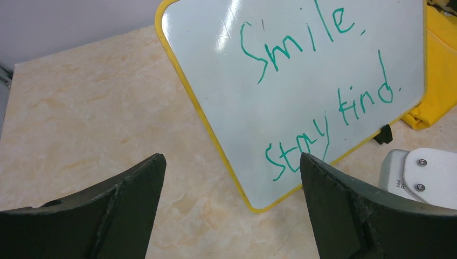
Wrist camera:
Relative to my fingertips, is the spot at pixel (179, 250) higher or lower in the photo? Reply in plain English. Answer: In the photo, the spot at pixel (179, 250) appears lower than the fingertips.
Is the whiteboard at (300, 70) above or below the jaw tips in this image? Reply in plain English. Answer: The whiteboard at (300, 70) appears above the jaw tips in the image.
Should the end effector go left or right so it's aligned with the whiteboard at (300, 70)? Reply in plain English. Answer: Easy: right.
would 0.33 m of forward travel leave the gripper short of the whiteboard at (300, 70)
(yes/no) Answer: No.
